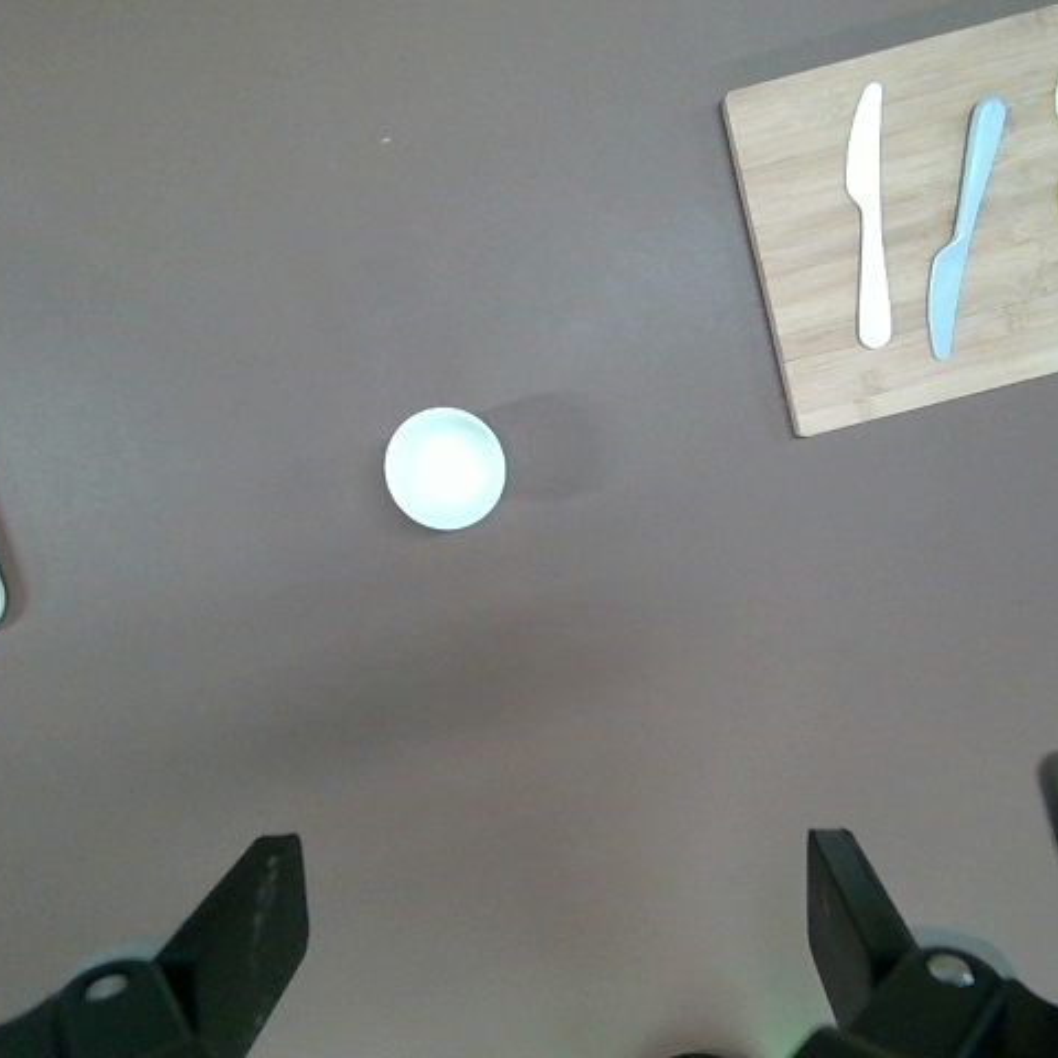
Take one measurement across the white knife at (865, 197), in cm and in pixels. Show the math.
Actual size ≈ 16.7 cm
Edges: (861, 94), (873, 347)
Apparent size = sqrt((873 - 861)^2 + (347 - 94)^2) = 253 px
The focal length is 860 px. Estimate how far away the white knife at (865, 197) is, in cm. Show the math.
Depth = focal length * actual size / apparent size = 860 * 16.7 / 253 = 56.8 cm
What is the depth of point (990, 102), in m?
0.56
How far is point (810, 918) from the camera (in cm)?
15.6
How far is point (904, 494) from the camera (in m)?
0.63
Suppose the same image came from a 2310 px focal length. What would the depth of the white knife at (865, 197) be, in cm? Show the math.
Depth = focal length * actual size / apparent size = 2310 * 16.7 / 253 = 152.5 cm
